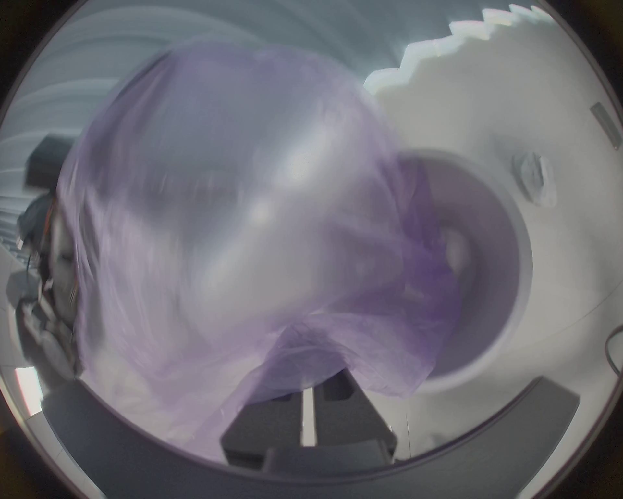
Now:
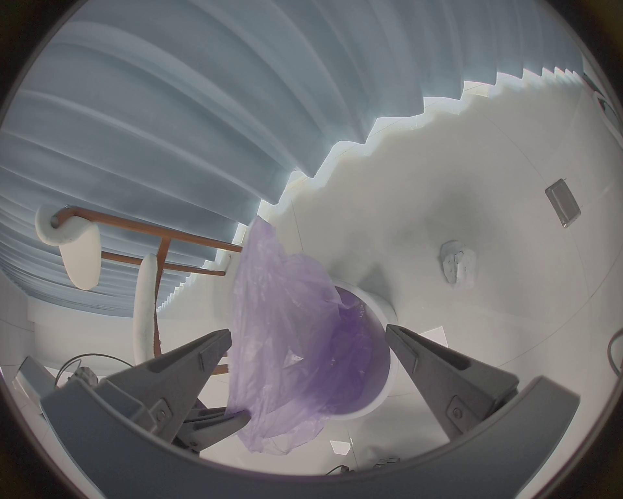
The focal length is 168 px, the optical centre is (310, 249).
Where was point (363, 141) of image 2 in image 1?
[397, 66]
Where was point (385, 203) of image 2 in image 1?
[437, 120]
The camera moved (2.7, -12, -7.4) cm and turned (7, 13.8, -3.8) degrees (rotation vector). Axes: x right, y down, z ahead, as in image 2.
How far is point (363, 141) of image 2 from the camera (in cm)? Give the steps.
In image 1: (397, 66)
Lens distortion: too large to triangulate
Depth ≈ 50.0 cm
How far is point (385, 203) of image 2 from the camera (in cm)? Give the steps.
In image 1: (437, 120)
Lens distortion: too large to triangulate
Depth ≈ 46.2 cm
